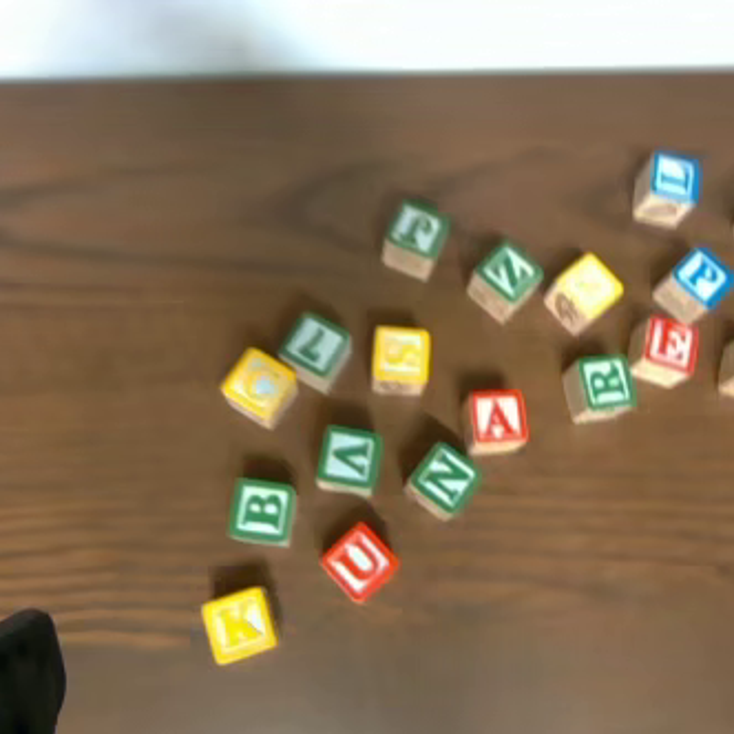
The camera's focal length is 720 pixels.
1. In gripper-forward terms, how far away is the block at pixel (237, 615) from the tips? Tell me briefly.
Looking down the gripper's axis, the fingertips are behind the block at pixel (237, 615) by 20.0cm.
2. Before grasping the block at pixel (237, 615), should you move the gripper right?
nope
